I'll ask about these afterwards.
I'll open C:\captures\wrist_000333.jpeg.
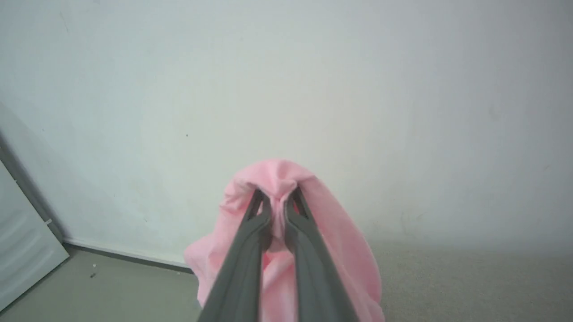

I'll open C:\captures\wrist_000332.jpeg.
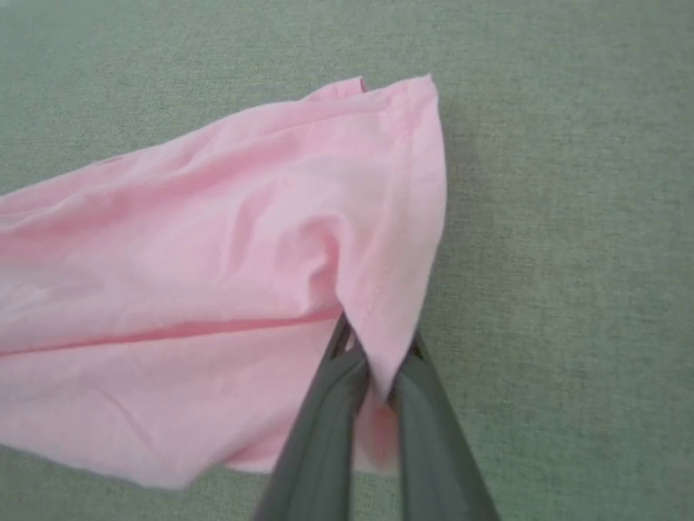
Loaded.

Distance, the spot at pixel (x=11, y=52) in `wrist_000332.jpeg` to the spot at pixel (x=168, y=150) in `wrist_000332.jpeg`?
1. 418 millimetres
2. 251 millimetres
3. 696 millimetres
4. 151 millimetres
2.
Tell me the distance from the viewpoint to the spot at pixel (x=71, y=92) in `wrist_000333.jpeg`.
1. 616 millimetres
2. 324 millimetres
1.
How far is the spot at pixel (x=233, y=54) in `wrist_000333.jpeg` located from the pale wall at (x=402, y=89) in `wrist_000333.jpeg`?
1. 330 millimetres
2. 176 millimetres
1.
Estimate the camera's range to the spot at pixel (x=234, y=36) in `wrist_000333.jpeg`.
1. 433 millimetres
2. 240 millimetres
1.
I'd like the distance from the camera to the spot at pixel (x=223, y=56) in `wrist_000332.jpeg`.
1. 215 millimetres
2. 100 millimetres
1.
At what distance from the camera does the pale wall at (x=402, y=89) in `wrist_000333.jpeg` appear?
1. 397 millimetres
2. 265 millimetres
1.
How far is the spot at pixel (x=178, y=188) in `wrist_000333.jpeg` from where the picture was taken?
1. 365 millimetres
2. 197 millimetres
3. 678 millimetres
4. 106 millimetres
3.
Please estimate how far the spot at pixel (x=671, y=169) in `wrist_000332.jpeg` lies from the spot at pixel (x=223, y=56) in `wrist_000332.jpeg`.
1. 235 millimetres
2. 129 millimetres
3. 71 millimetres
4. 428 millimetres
1.
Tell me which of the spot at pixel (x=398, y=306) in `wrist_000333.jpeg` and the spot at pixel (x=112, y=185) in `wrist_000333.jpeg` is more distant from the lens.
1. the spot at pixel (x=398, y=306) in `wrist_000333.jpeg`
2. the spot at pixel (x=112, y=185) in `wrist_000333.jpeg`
2.
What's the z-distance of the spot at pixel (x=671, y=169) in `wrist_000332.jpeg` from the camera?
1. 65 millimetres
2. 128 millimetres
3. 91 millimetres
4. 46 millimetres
2.
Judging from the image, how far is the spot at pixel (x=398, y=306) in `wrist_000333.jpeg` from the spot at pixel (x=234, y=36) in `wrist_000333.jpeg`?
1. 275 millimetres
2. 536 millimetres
2.
